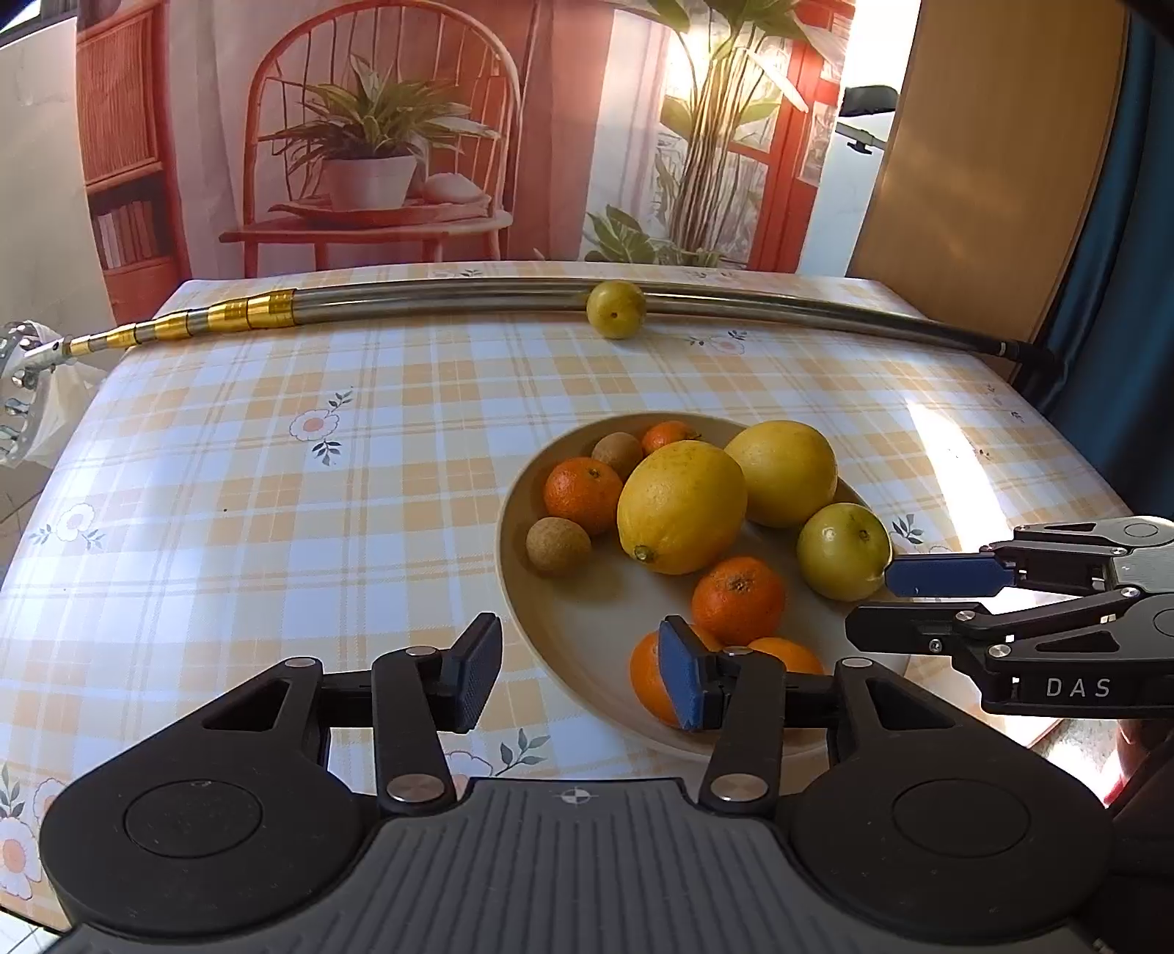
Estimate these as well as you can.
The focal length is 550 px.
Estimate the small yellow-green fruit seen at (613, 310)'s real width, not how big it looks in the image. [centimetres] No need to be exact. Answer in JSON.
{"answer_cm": 4}

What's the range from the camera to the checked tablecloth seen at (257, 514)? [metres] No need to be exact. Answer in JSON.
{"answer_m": 0.25}

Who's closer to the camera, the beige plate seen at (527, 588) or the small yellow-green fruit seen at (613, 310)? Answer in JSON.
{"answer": "beige plate"}

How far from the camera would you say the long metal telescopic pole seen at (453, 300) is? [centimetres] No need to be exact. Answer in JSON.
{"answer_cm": 41}

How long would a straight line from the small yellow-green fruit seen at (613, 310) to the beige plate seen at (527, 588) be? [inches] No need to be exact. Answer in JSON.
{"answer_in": 10}

